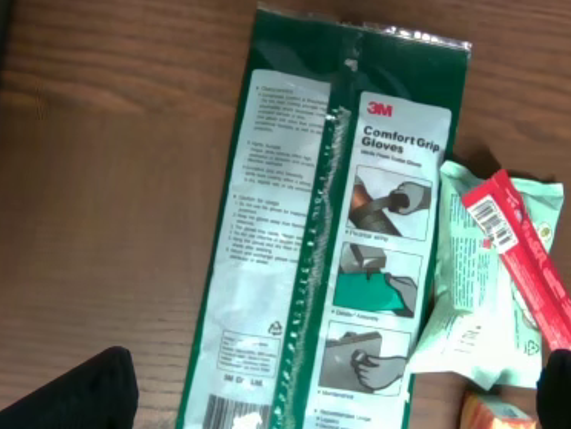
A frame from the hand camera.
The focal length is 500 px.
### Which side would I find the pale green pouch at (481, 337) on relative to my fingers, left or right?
right

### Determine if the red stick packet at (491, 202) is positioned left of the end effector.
no

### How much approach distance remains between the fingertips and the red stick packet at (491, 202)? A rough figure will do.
0.19 metres

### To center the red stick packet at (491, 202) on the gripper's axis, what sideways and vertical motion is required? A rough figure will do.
0.09 metres to the right and 0.05 metres down

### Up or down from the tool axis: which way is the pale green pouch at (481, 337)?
down

